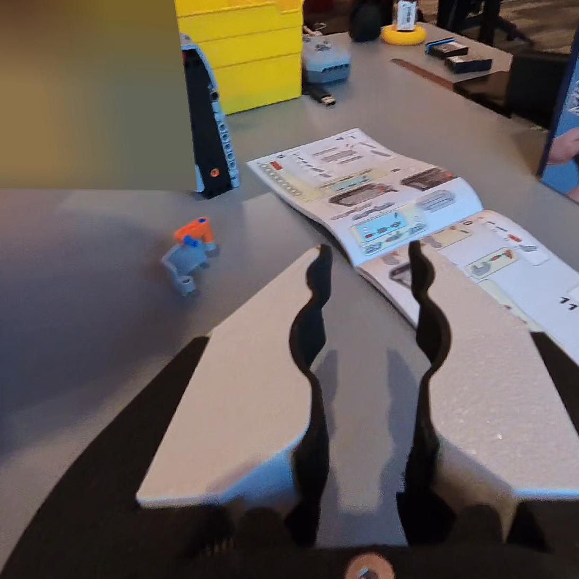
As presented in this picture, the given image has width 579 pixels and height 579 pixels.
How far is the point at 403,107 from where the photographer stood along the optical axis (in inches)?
18.75

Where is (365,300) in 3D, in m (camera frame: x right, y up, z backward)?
(0.052, -0.006, -0.270)

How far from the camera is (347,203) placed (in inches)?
12.71

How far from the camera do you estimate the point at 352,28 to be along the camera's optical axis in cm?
64.3

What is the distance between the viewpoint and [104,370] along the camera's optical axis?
0.26 meters

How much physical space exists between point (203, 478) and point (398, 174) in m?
0.33

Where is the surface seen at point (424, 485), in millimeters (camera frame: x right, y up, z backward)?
(62, -88, -184)

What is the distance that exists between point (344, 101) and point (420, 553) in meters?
0.52

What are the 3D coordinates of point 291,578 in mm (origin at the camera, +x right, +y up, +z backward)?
(1, -34, -52)

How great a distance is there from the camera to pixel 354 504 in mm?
186

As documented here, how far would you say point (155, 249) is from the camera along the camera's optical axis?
333 mm

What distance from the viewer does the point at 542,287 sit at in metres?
0.25

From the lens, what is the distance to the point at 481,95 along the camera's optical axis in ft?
1.56

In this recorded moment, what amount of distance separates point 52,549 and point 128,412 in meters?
0.02

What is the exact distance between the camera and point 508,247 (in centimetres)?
27.7

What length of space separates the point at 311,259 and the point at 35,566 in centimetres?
8.4

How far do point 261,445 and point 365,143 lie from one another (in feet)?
1.29
